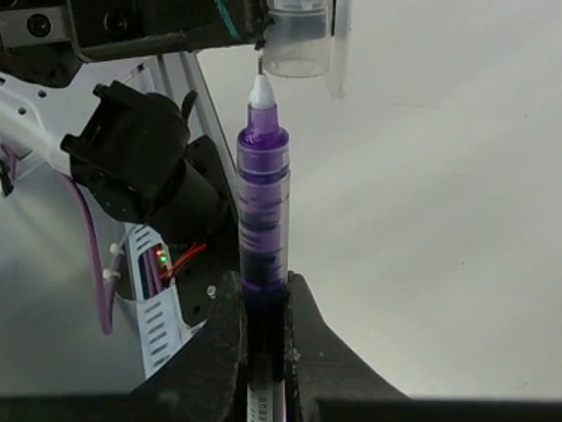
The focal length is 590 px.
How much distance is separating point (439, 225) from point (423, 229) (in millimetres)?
12

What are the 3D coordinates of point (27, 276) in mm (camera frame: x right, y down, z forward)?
(-274, 71, 631)

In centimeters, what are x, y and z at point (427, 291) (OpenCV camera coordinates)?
(9.8, 5.3, 39.0)

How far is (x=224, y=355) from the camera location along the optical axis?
9.4 centimetres

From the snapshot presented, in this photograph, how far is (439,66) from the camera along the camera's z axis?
19.31 inches

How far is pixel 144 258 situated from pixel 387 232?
0.790ft

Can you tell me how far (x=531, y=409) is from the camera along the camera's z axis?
0.04 meters

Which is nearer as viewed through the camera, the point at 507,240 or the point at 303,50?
the point at 303,50

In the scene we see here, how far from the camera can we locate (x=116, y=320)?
52.6 centimetres

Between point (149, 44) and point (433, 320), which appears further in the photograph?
point (433, 320)

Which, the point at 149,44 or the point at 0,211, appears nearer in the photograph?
the point at 149,44

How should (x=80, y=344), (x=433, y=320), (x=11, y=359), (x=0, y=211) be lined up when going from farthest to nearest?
(x=0, y=211) > (x=11, y=359) > (x=80, y=344) > (x=433, y=320)

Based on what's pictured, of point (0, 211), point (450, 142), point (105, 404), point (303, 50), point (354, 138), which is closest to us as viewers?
point (105, 404)

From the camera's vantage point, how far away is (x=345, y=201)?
46.6 centimetres

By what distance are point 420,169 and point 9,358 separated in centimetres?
43.1

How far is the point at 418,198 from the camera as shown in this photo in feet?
1.42

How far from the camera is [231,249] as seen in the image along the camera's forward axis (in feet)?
1.59

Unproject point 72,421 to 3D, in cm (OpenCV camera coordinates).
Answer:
(-1.2, 1.2, 3.4)

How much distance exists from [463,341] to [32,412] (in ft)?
1.17

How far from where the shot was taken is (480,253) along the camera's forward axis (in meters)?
0.39

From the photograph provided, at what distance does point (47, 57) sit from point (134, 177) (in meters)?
0.15

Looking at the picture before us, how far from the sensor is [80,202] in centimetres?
63.8

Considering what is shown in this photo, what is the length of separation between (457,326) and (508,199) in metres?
0.10
